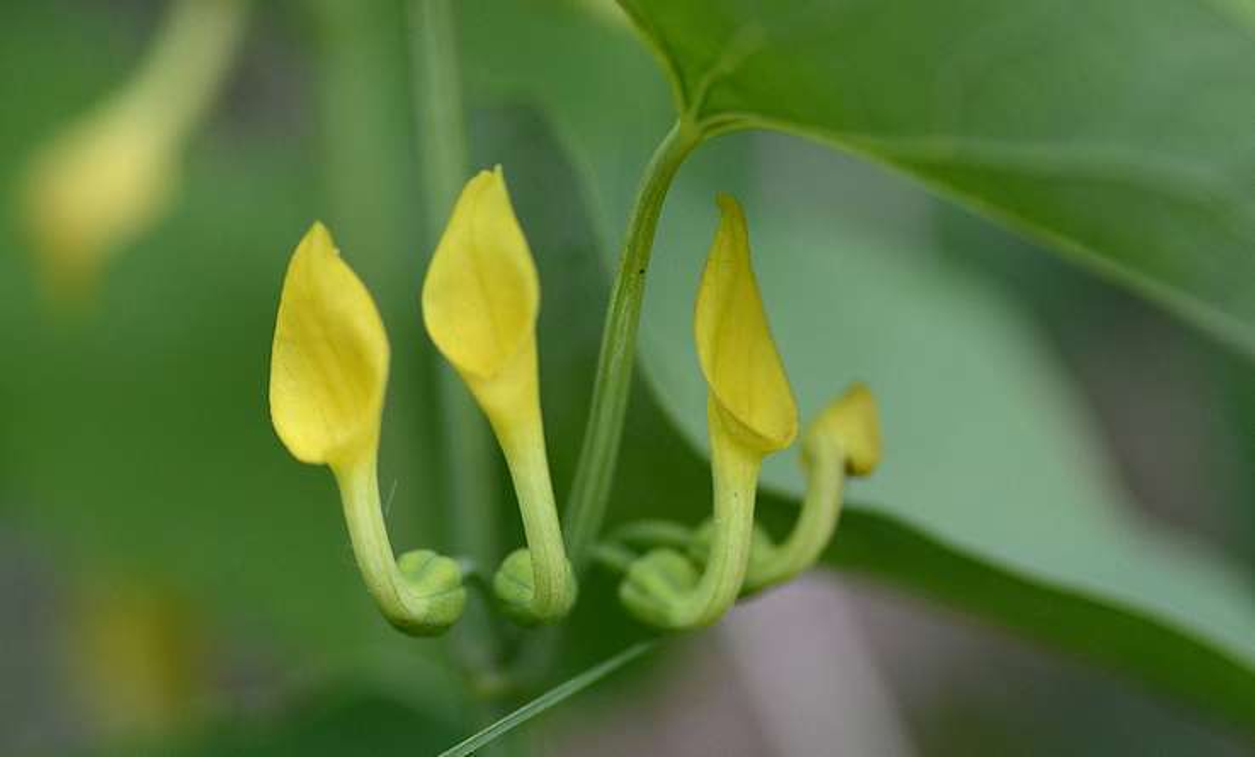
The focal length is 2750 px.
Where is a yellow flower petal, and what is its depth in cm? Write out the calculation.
Location: (742, 344)
Edges: (718, 198), (762, 453)
Span in the image = √((762 - 718)² + (453 - 198)²) = 259 px
Physical span ≈ 1.5 cm
Depth = focal length × physical span / span in the image = 2750 × 1.5 / 259 = 15.9 cm
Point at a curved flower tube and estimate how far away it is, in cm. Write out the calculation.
Location: (504, 378)
Edges: (466, 184), (548, 620)
Span in the image = √((548 - 466)² + (620 - 184)²) = 444 px
Physical span ≈ 2.6 cm
Depth = focal length × physical span / span in the image = 2750 × 2.6 / 444 = 16.1 cm
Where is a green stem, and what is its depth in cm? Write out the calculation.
Location: (619, 347)
Edges: (575, 565), (681, 119)
Span in the image = √((681 - 575)² + (565 - 119)²) = 458 px
Physical span ≈ 2.8 cm
Depth = focal length × physical span / span in the image = 2750 × 2.8 / 458 = 16.8 cm
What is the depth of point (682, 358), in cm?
20.7
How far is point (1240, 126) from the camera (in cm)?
15.8
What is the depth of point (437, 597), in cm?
16.7
